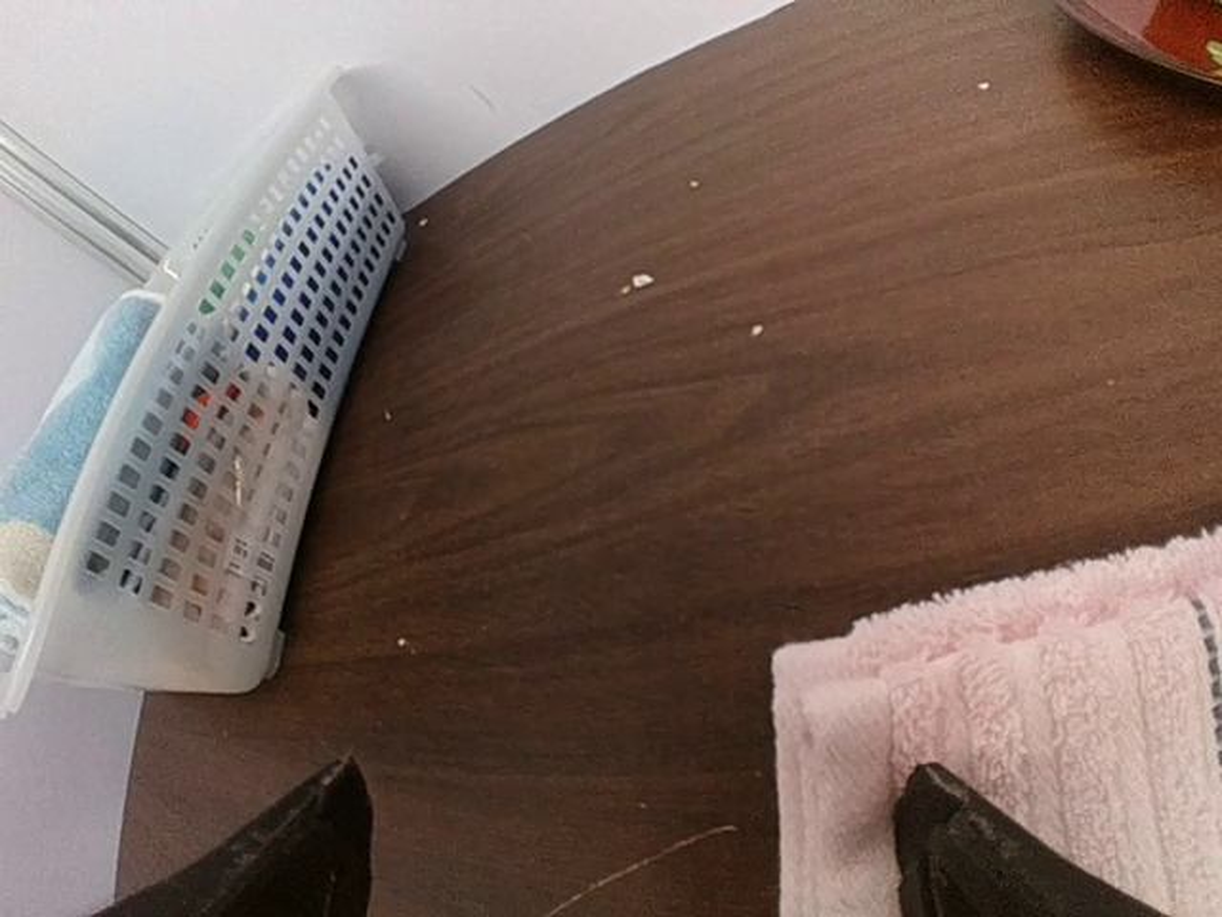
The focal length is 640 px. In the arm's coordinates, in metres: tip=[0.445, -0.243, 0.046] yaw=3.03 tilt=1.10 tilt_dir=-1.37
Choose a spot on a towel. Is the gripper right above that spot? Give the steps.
Towel: pixel (1062, 686)
Going straight down, the gripper lands at: (720, 819)
Error right in the image ≈ 0.069 m
Error up in the image ≈ 0.013 m
Image right, in the arm's axes = (cos(yaw), sin(yaw)) = (cos(3.03), sin(3.03)) = (-0.994, 0.111)
Image up, in the arm's axes = (-sin(yaw), cos(yaw)) = (-0.111, -0.994)
Move = error right * image right + error up * image up = 0.069 * (-0.994, 0.111) + 0.013 * (-0.111, -0.994) = (-0.070, -0.005) m
New position = tip + move = (0.445, -0.243) + (-0.070, -0.005) = (0.375, -0.248) m
Distance to move = sqrt((-0.070)^2 + (-0.005)^2) = 0.070 m
Lined up (within 0.02 m)? 0.070 >= 0.02, so no
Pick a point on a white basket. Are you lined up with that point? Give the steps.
White basket: pixel (176, 543)
Going straight down, the gripper lands at: (720, 819)
Error right in the image ≈ -0.167 m
Error up in the image ≈ 0.075 m
Image right, in the arm's axes = (cos(yaw), sin(yaw)) = (cos(3.03), sin(3.03)) = (-0.994, 0.111)
Image up, in the arm's axes = (-sin(yaw), cos(yaw)) = (-0.111, -0.994)
Move = error right * image right + error up * image up = -0.167 * (-0.994, 0.111) + 0.075 * (-0.111, -0.994) = (0.158, -0.093) m
New position = tip + move = (0.445, -0.243) + (0.158, -0.093) = (0.603, -0.336) m
Distance to move = sqrt(0.158^2 + (-0.093)^2) = 0.183 m
Lined up (within 0.02 m)? 0.183 >= 0.02, so no
